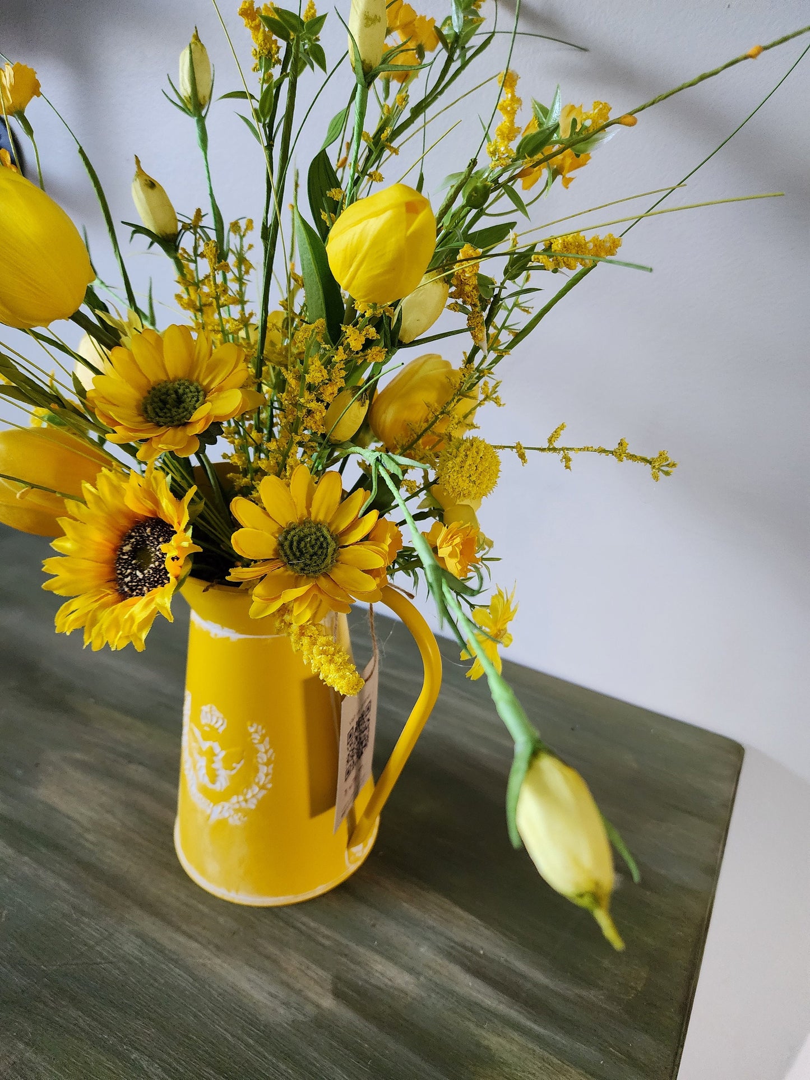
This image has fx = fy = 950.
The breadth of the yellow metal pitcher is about 5.6 inches.
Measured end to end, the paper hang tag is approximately 4.9 inches.
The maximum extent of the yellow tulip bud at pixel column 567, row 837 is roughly 2.9 inches.
